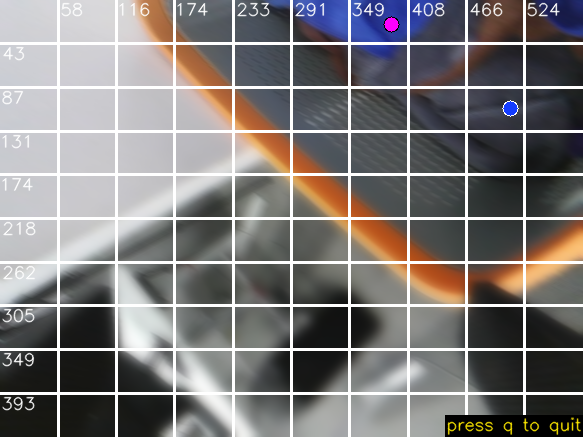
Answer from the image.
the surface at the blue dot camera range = 32 cm.
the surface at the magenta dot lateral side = Right.
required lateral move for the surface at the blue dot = Right.
